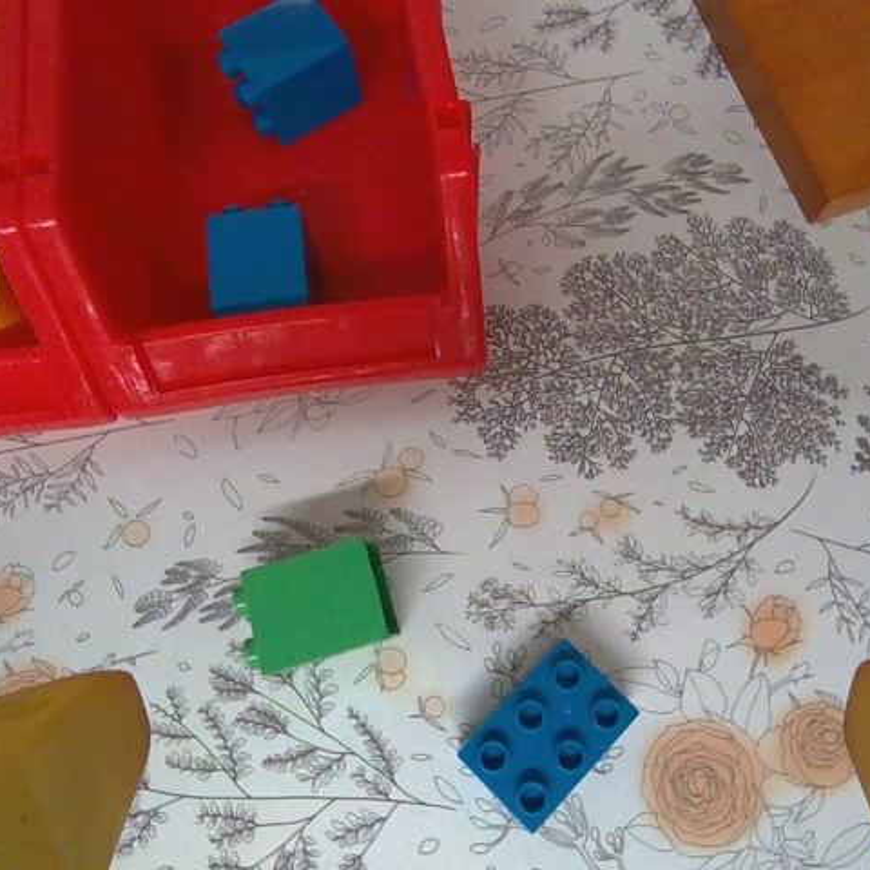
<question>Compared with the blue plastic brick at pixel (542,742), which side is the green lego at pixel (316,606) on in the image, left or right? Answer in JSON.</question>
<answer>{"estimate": "left"}</answer>
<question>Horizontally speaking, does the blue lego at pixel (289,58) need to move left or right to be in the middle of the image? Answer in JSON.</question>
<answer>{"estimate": "right"}</answer>
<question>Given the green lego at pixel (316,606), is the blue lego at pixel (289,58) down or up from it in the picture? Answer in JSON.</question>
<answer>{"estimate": "up"}</answer>
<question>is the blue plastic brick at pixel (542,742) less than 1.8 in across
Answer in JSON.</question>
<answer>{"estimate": true}</answer>
